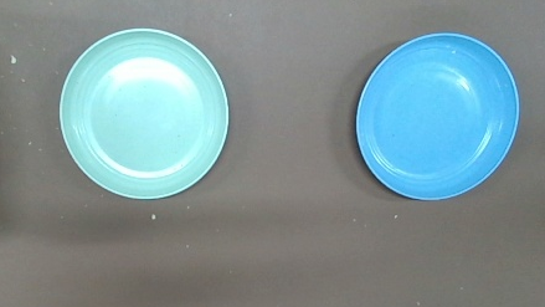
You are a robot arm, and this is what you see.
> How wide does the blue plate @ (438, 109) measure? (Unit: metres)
0.190
